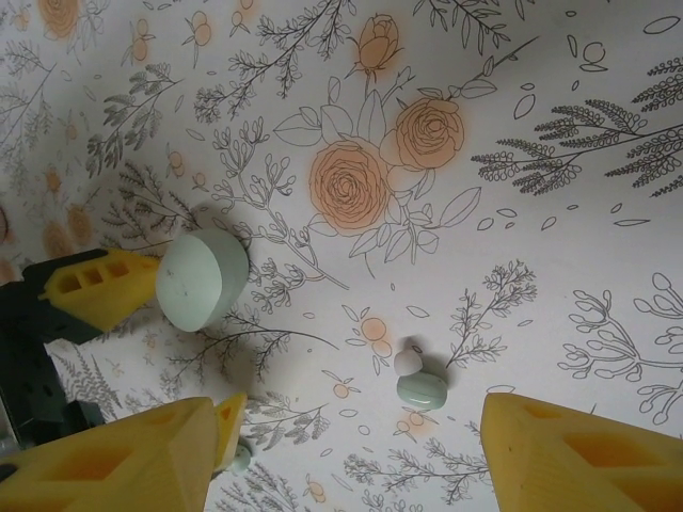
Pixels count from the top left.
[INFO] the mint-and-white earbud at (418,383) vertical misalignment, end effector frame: down by 5.1cm
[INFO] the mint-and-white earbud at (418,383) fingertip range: 8.9cm
